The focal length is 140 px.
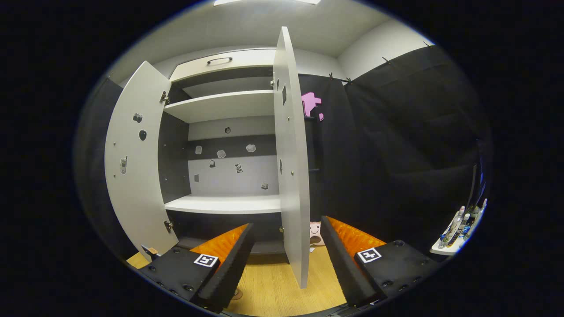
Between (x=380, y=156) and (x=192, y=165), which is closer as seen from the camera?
(x=192, y=165)

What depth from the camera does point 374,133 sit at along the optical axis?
0.841 meters

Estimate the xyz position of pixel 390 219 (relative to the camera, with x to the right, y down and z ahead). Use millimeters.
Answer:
(766, 467, 698)

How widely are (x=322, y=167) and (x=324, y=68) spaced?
1.514 meters

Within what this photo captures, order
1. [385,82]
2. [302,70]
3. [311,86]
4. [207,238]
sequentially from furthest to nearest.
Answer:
[302,70] > [311,86] > [385,82] > [207,238]

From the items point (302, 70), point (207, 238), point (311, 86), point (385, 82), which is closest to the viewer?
point (207, 238)

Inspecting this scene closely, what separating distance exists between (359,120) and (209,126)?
1043 mm

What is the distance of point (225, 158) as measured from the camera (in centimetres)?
67.5

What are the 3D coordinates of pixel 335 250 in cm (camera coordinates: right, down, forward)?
(4.2, 7.9, 8.4)

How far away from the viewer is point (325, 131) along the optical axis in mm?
928

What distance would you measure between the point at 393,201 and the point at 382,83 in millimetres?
938

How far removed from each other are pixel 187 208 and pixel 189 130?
0.488 m

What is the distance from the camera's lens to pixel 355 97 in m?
0.936

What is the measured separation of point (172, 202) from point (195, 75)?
1.927 ft

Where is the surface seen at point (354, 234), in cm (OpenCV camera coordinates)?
(6.3, 7.2, 9.7)

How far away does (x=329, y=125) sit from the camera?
0.934 m

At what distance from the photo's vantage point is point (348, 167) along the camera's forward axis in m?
0.954

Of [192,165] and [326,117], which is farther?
[326,117]

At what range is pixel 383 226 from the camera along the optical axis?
2.452 feet

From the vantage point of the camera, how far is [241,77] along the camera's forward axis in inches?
18.15

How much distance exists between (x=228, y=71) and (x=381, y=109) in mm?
962

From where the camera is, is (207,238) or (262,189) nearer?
(207,238)

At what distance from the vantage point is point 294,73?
7.57 inches
